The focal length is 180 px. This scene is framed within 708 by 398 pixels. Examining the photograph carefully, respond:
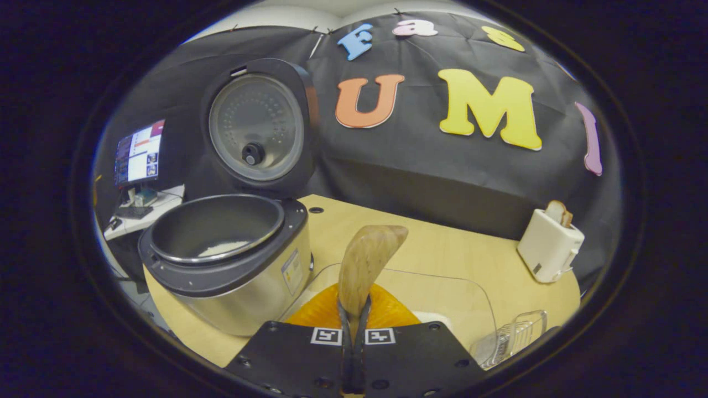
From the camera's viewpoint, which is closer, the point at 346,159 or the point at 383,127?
the point at 383,127

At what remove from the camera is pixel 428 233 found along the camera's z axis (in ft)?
1.748

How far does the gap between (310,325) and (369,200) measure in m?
0.708

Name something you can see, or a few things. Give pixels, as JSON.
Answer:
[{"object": "wire chopstick holder", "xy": [512, 334]}, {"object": "cooker", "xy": [221, 260]}, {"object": "clear rice box", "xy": [442, 290]}, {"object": "spoon", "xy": [368, 260]}, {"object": "white toaster", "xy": [550, 244]}]

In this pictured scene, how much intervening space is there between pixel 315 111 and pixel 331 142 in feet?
2.073

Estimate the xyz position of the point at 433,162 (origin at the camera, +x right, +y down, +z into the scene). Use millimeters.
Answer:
(277, -201, 544)

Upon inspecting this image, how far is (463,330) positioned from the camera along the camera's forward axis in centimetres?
19.0

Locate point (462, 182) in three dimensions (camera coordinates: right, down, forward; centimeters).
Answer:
(35.9, -12.2, 49.8)

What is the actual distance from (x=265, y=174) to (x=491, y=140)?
61.7 centimetres

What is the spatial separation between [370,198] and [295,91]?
2.010ft

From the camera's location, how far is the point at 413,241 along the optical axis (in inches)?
18.92

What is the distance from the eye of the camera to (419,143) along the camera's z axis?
557 mm

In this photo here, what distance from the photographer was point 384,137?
0.634 meters

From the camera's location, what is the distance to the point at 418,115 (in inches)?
20.81

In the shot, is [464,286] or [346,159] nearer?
[464,286]

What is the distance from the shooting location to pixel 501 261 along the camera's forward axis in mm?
362

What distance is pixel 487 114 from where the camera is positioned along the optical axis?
36.5 centimetres

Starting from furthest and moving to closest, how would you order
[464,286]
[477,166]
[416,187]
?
[416,187] > [477,166] > [464,286]
